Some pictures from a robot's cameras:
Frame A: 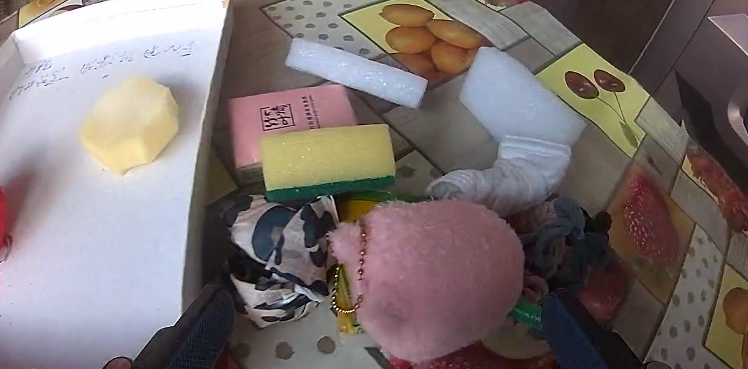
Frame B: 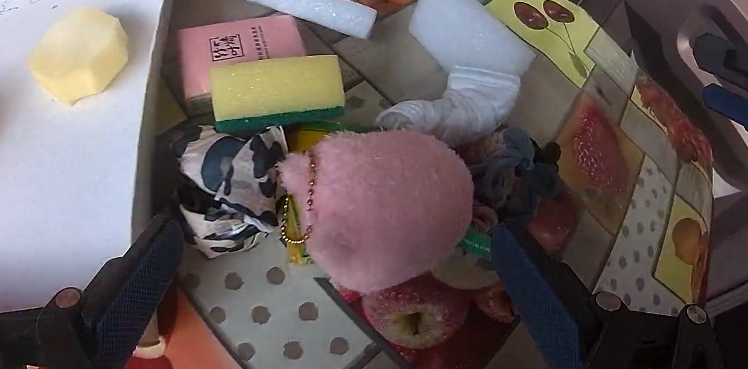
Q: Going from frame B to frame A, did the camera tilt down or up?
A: Up
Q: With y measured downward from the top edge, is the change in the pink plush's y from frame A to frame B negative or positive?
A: Negative
